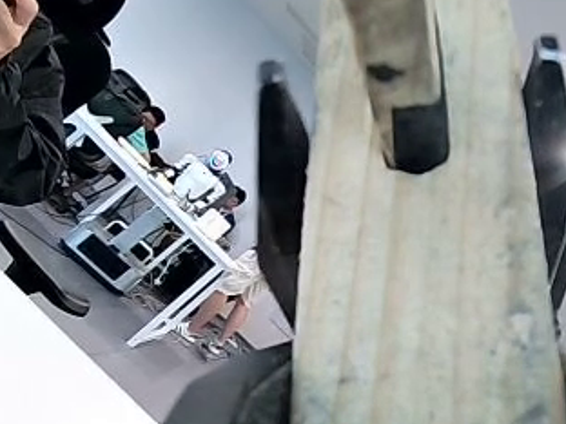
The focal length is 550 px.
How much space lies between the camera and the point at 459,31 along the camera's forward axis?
10.6 centimetres

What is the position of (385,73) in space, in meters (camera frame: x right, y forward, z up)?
(0.015, 0.081, 0.020)

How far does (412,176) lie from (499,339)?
0.03m

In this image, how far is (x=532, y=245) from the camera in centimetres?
7.7

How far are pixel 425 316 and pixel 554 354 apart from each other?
19mm

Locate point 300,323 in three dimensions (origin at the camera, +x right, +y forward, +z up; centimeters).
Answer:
(0.2, 8.1, -1.6)

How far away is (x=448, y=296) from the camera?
76mm

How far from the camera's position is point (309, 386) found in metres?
0.07

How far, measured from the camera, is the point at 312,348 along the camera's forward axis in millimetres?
78

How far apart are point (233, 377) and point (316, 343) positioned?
1.2 cm

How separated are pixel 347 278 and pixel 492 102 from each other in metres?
0.04

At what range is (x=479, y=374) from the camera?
0.07 m

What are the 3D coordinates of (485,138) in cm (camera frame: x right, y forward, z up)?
(3.3, 9.0, 1.3)

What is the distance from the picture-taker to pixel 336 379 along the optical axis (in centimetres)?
7.4

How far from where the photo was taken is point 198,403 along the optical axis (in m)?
0.07

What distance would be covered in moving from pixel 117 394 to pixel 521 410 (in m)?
0.55

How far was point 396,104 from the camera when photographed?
0.08 metres
